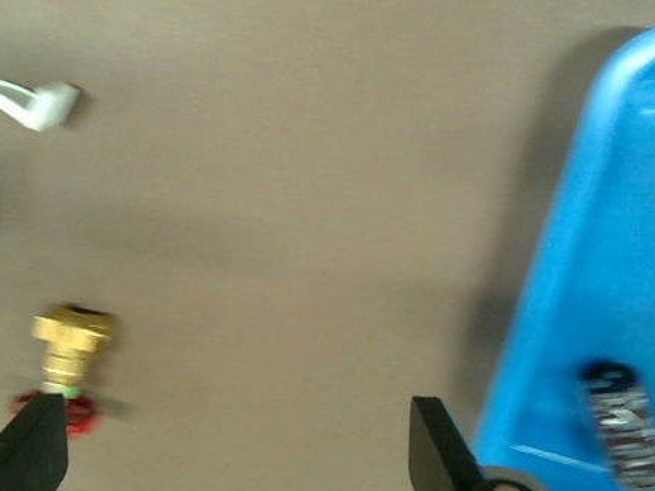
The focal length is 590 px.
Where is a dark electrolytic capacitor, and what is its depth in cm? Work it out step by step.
Location: (625, 425)
Edge pixels: (604, 362), (647, 489)
Span in the image = sqrt((647 - 604)**2 + (489 - 362)**2) = 134 px
Real span ~ 6.7 cm
Distance from the camera = focal length * real span / span in the image = 590 * 6.7 / 134 = 29.5 cm
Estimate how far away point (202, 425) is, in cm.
37.2
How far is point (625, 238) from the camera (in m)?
0.296
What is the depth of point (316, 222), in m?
0.326
